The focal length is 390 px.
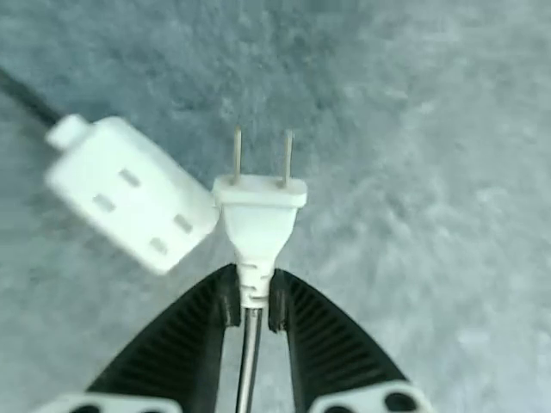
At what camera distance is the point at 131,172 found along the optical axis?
119mm

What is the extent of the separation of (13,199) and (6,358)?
7.3cm

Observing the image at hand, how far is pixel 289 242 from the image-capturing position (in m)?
0.150

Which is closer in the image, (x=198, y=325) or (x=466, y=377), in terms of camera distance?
(x=198, y=325)

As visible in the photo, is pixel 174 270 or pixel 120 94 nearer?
pixel 120 94

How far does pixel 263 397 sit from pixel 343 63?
0.476ft

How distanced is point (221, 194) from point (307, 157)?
0.141 ft

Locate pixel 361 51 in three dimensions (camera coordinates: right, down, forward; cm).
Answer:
(2.4, -5.1, 12.7)

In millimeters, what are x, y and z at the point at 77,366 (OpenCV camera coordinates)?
(-88, 68, 164)

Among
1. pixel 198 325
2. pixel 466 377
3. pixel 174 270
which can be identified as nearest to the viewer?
pixel 198 325

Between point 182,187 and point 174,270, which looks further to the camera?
point 174,270

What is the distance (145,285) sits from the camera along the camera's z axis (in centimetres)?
15.3

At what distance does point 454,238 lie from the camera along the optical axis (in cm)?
15.5

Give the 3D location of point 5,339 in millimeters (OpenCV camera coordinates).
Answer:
(-114, 54, 158)

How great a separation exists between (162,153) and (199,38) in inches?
1.50

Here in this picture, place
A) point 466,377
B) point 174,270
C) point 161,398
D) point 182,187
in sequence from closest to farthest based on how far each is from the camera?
point 161,398
point 182,187
point 174,270
point 466,377

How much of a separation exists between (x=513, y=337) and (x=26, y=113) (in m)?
0.212

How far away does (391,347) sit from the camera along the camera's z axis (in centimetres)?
17.1

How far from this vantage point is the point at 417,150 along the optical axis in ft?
0.462

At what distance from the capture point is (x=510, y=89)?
135 mm

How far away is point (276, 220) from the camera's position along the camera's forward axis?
0.365 ft

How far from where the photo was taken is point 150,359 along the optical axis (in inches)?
3.42

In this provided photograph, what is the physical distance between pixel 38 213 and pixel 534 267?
19.5 centimetres
